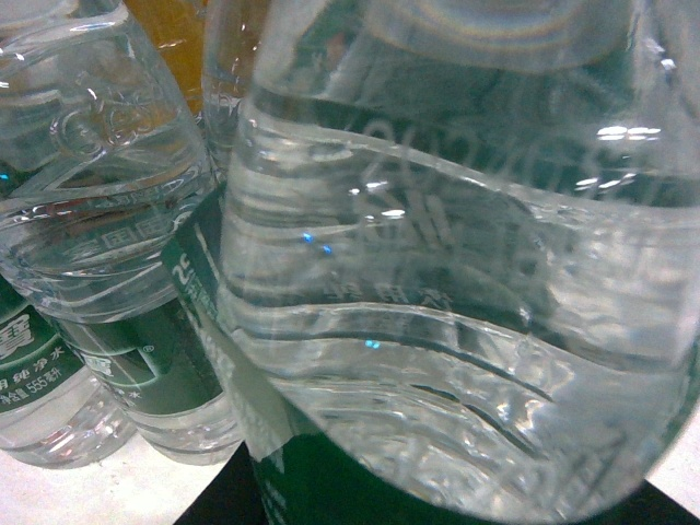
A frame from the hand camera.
the surface at (289, 454) camera range (mm): 64
distance to the surface at (80, 366) minus distance to the surface at (259, 409) (mm): 99
deeper object, the surface at (56, 222) vs the surface at (194, 394): surface at (194, 394)
farther from camera (the surface at (167, 408) vs the surface at (114, 217)): surface at (167, 408)
